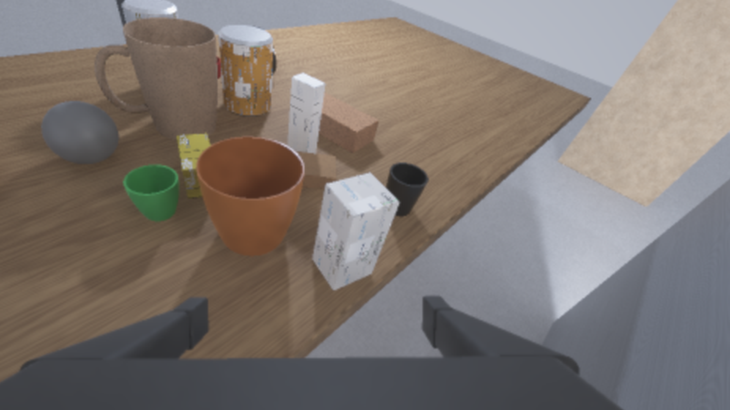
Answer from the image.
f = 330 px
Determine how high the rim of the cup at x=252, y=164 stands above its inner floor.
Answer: 8 centimeters
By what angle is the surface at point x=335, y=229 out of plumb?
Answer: 0 deg
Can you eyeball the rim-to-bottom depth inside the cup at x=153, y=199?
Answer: 4 centimeters
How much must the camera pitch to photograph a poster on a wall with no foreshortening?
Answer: 40 deg
